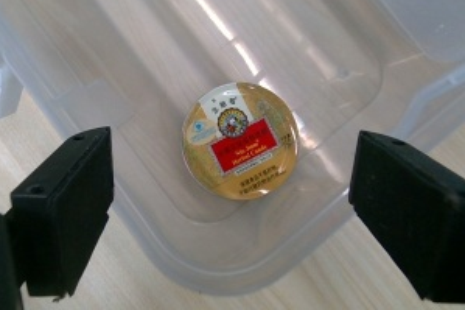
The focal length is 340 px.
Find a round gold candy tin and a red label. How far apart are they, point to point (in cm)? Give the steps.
Round gold candy tin: pixel (238, 126), depth: about 20.1 cm
Red label: pixel (238, 150), depth: about 20.0 cm
Difference in the image plane: about 1.4 cm
Depth difference = 20.1 - 20.0 = 0.1 cm
Total distance = sqrt(difference in the image plane^2 + depth difference^2) = sqrt(1.4^2 + 0.1^2) = 1.4 cm
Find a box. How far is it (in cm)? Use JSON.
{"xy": [372, 25], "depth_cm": 24.3}
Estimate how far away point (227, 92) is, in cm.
20.3
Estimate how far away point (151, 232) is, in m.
0.220
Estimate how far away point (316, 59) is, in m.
0.238
